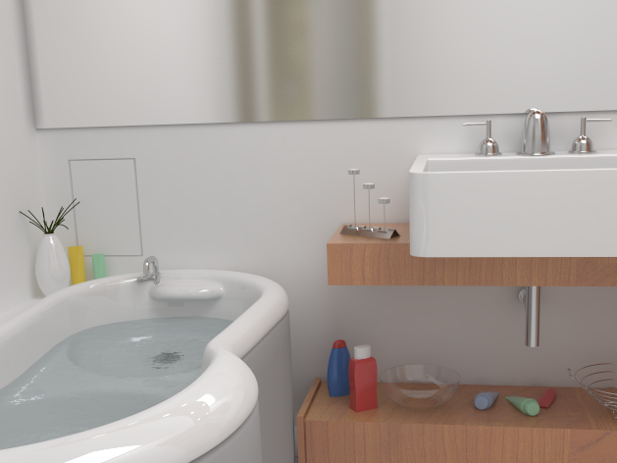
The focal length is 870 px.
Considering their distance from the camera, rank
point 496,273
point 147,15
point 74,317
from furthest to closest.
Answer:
point 147,15, point 74,317, point 496,273

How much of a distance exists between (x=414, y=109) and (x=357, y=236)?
18.1 inches

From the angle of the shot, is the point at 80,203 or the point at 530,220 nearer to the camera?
the point at 530,220

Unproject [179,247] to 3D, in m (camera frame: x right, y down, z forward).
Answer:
(-0.44, 0.06, 2.94)

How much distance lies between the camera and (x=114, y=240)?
9.77 feet

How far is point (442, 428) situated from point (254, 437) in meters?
1.09

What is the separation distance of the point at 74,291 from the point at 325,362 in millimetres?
862

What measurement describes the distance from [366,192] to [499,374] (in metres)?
0.74

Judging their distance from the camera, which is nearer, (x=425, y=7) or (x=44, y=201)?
(x=425, y=7)

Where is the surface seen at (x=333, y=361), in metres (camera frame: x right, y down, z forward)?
(0.08, 0.41, 2.76)

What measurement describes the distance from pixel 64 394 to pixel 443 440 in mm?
1102

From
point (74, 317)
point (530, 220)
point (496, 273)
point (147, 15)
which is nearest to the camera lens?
point (530, 220)

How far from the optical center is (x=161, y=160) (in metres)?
2.90

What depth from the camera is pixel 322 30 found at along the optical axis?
273 cm

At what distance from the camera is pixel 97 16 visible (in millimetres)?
2844

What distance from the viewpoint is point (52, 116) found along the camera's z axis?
2.93 meters

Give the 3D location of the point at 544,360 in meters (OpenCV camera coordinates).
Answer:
(0.76, 0.42, 2.80)

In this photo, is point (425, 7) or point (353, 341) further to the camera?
point (353, 341)

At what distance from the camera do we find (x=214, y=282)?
2.80 m

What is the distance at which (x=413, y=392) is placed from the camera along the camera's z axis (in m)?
2.56

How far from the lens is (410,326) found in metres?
2.85

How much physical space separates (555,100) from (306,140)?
0.77 meters

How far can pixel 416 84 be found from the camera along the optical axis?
107 inches
